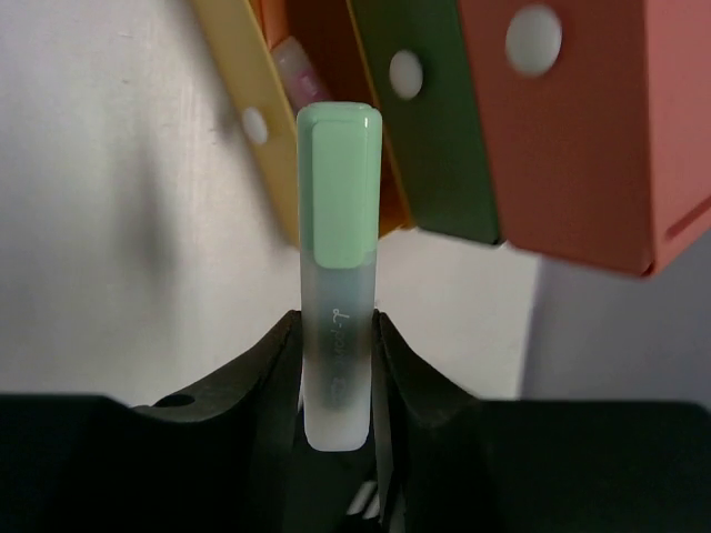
| distance between the spot at pixel 463,473 and the spot at pixel 331,303 (cm) | 9.2 |
| depth separation the spot at pixel 568,154 to the spot at pixel 197,69 (cm) | 10.1 |
| distance camera to the spot at pixel 297,360 (cm) | 12.2 |
| the spot at pixel 359,271 to the spot at pixel 297,360 straight line (cm) | 3.1 |
| distance camera to the spot at pixel 463,473 (cm) | 3.8 |
| the spot at pixel 197,69 / the spot at pixel 659,62 distance (cm) | 24.1 |
| lens-to-spot at pixel 359,271 distance (cm) | 12.5 |
